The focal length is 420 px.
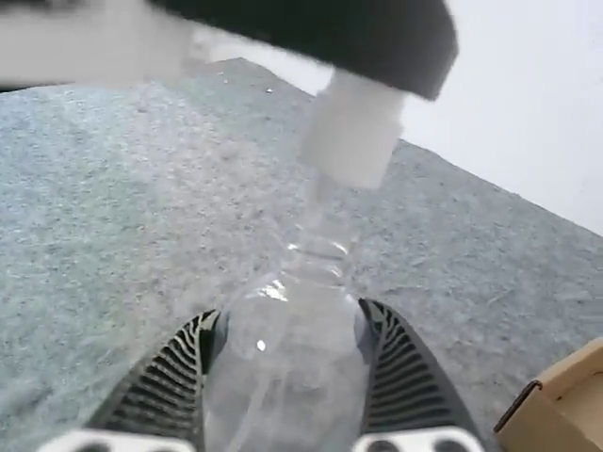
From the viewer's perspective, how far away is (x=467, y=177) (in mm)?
536

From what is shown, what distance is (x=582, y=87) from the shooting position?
1.467 feet

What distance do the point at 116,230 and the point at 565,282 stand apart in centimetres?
40.7

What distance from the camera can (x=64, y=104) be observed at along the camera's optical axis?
485 millimetres

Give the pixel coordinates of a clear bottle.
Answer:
(293, 377)

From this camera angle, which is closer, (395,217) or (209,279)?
(209,279)

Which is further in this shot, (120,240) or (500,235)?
(500,235)

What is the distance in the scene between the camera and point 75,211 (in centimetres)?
32.9

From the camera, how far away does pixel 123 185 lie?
0.367 metres

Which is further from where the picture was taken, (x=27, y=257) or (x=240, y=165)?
(x=240, y=165)

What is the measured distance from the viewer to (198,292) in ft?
0.907

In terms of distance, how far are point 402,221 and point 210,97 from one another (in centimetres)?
32.8

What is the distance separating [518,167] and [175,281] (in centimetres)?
43.7

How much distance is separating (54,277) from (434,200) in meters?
0.376

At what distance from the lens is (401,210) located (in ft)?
1.490

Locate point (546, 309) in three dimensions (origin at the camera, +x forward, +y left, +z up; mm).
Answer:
(378, -210, -73)

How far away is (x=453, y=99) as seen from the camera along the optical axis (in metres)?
0.549

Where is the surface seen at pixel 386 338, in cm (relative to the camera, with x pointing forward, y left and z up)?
(10.9, -2.0, -2.9)
